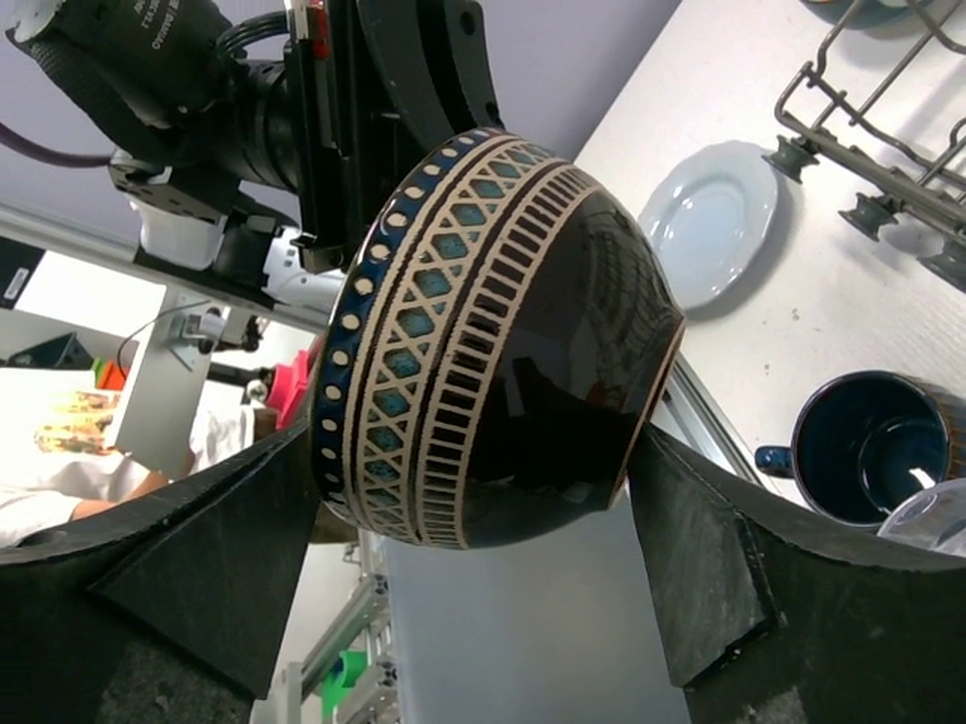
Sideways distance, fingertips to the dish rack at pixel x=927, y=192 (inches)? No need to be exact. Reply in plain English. Approximately 8 inches to the right.
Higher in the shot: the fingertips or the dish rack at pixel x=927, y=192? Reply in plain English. In the shot, the dish rack at pixel x=927, y=192 appears higher than the fingertips.
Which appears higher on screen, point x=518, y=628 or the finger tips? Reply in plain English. The finger tips are higher in the image.
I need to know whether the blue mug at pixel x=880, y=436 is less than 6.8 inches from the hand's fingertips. No
